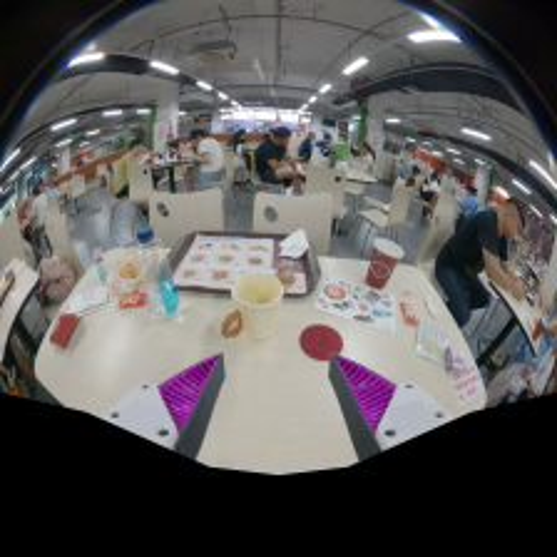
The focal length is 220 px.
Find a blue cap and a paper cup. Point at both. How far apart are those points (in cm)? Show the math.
Blue cap: at (145, 234), depth: about 32.0 cm
Paper cup: at (259, 294), depth: about 43.4 cm
Difference across the image: about 22.1 cm
Depth difference = 43.4 - 32.0 = 11.4 cm
Distance = sqrt(difference across the image^2 + depth difference^2) = sqrt(22.1^2 + 11.4^2) = 24.9 cm
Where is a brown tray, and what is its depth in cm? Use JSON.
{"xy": [309, 262], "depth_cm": 60.0}
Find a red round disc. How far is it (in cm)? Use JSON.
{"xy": [317, 341], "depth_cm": 42.4}
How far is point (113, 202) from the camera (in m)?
1.977
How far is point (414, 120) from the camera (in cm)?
456.5
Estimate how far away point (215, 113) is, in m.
5.353
